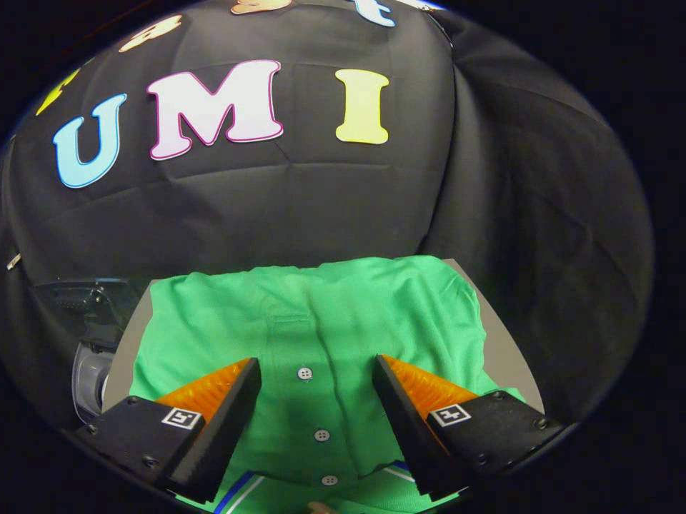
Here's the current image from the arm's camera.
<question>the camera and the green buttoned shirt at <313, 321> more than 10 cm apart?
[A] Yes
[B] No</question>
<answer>A</answer>
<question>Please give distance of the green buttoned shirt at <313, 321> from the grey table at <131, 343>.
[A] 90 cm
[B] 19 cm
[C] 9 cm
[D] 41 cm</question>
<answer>B</answer>
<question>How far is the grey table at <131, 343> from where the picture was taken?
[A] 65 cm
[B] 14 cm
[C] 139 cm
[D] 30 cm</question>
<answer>B</answer>
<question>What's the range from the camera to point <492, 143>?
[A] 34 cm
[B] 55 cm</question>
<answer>B</answer>
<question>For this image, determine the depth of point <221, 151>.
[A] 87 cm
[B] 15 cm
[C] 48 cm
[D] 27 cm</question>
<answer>C</answer>
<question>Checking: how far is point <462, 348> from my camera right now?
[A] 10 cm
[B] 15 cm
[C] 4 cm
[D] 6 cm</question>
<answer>B</answer>
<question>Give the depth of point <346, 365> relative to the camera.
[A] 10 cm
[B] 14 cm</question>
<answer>B</answer>
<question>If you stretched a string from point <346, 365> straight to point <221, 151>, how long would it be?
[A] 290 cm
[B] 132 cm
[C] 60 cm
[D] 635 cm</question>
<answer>C</answer>
